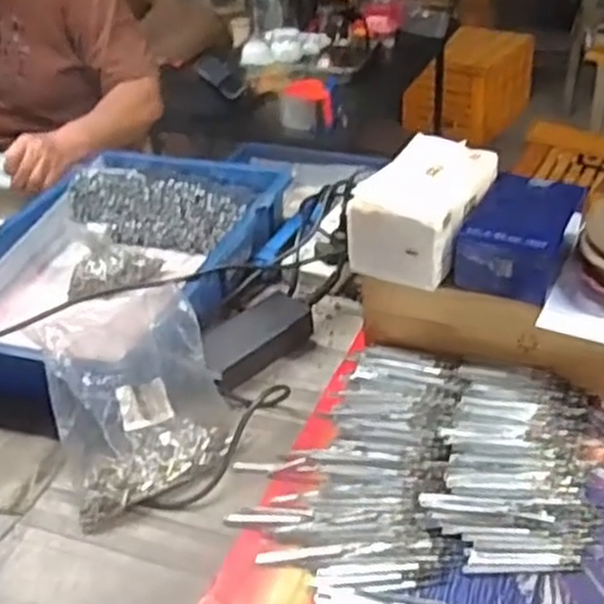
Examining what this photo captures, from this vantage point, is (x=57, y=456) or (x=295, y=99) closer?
(x=57, y=456)

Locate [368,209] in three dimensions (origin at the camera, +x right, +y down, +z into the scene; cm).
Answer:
(6.3, -8.4, 70.8)

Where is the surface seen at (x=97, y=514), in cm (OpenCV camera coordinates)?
(-16.8, 17.7, 64.3)

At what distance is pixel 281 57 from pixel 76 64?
66.2cm

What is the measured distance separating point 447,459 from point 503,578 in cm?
11.0

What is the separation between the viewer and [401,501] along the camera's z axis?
61.8 cm

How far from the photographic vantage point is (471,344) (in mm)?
747

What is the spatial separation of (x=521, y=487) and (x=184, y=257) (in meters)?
0.525

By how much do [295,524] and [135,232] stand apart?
51.0 centimetres

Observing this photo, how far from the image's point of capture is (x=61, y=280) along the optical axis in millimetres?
989

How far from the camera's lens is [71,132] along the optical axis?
1.149 meters

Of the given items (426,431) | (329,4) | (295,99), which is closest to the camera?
(426,431)

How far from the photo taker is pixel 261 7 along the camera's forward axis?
1.964 metres

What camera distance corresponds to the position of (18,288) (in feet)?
3.097

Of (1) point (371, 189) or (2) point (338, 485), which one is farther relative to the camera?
(1) point (371, 189)

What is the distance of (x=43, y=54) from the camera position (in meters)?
1.254

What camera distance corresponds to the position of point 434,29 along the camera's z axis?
2.069m

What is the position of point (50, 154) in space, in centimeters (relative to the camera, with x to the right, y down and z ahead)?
(-34.5, -20.2, 111.5)

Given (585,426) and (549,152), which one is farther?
(549,152)

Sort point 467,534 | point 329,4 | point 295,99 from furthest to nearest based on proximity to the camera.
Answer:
point 329,4
point 295,99
point 467,534

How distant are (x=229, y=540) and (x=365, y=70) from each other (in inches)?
54.58

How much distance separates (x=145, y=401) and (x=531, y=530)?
0.347 meters

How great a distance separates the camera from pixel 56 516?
2.152ft
